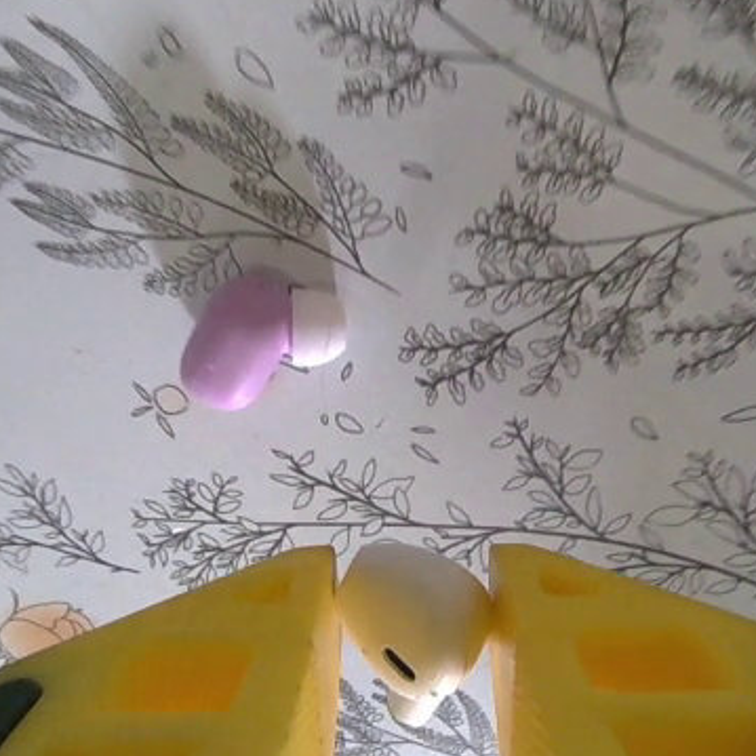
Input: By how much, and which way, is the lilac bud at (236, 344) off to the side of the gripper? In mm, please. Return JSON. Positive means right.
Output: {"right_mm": -26}
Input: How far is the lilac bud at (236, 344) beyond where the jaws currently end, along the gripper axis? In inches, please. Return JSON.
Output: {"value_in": 1.5}
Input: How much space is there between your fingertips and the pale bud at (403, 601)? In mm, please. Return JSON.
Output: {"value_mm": 12}
